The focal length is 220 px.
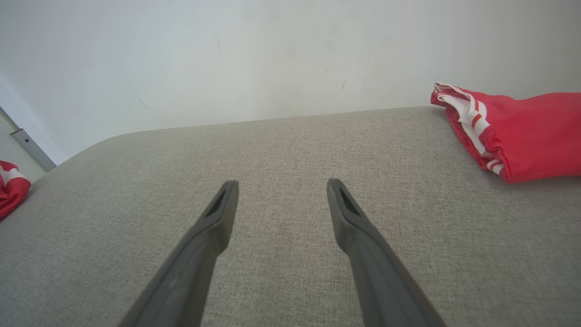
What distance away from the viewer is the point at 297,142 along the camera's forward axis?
0.900ft

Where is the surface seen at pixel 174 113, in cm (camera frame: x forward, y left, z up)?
(60.6, 31.9, 13.4)

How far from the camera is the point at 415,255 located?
0.135 meters

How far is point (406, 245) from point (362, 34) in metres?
0.391

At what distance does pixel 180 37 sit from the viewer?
48.2 cm

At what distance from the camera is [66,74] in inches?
24.59

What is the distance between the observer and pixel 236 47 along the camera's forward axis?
0.465 meters

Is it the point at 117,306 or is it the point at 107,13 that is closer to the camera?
the point at 117,306

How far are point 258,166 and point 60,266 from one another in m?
0.200

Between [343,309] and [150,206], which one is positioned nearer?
[343,309]

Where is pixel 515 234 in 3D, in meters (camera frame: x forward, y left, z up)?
(0.132, -0.141, -0.045)

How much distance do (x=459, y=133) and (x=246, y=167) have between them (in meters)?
0.225

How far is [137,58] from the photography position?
53.9cm

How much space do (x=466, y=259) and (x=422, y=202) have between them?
46 millimetres

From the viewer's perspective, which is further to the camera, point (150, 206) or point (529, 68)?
point (529, 68)

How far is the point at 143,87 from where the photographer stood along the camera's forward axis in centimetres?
58.3

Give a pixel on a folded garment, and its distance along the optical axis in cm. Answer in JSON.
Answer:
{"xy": [522, 132], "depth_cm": 16.4}

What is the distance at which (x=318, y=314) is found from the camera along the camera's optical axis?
0.121 meters
